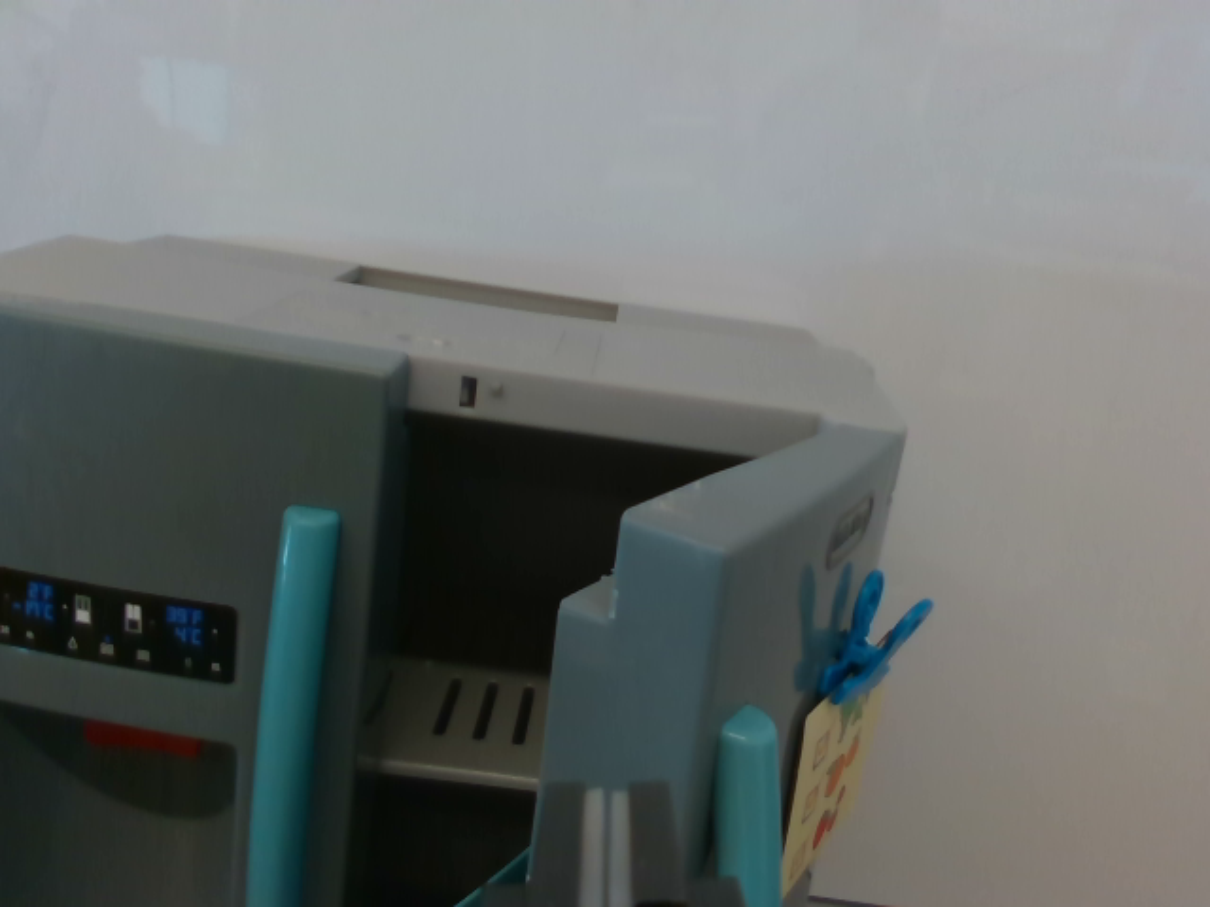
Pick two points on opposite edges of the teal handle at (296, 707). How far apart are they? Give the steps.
True span ≈ 1.8 cm
Endpoints: (260, 704), (317, 710)
Span in the image = √((317 - 260)² + (710 - 704)²) = 57 px
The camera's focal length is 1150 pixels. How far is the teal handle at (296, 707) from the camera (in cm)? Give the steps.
Depth = focal length · true span / span in the image = 1150 · 1.8 / 57 = 36.3 cm
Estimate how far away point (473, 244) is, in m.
0.587
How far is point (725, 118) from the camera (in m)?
0.563
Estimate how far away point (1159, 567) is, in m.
0.610
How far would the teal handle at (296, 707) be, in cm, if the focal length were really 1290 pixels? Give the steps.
Depth = focal length · true span / span in the image = 1290 · 1.8 / 57 = 40.7 cm
